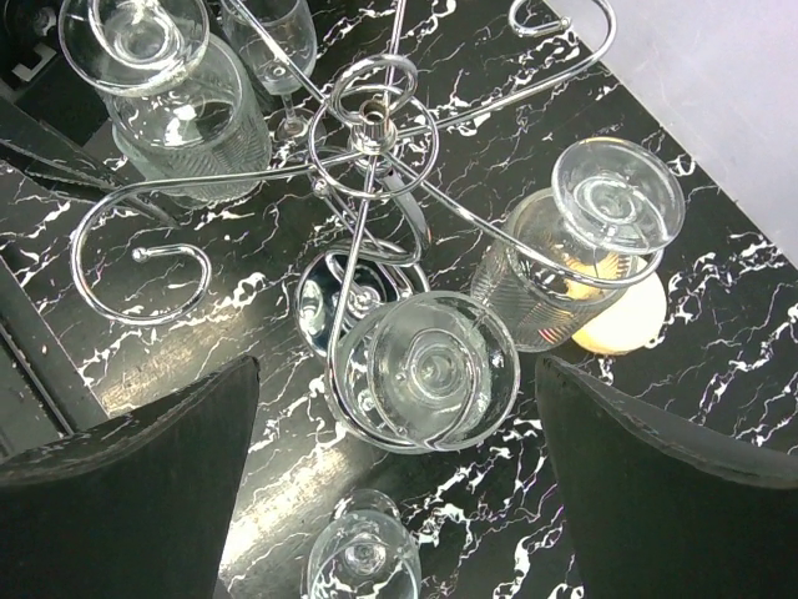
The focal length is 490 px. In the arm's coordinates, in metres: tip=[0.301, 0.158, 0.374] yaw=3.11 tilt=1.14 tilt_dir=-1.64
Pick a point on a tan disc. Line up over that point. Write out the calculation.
Tan disc: pixel (624, 327)
Where the gripper would land: (392, 377)
Error right in the image ≈ 0.259 m
Error up in the image ≈ 0.088 m
Image right, in the arm's axes = (cos(yaw), sin(yaw)) = (cos(3.11), sin(3.11)) = (-1.000, 0.032)
Image up, in the arm's axes = (-sin(yaw), cos(yaw)) = (-0.032, -1.000)
Move = error right × image right + error up × image up = 0.259 × (-1.000, 0.032) + 0.088 × (-0.032, -1.000) = (-0.262, -0.080) m
New position = tip + move = (0.301, 0.158) + (-0.262, -0.080) = (0.039, 0.078) m
Distance to move = √((-0.262)² + (-0.080)²) = 0.274 m
Lined up before the move (within 0.02 m)? 0.274 ≥ 0.02, so no
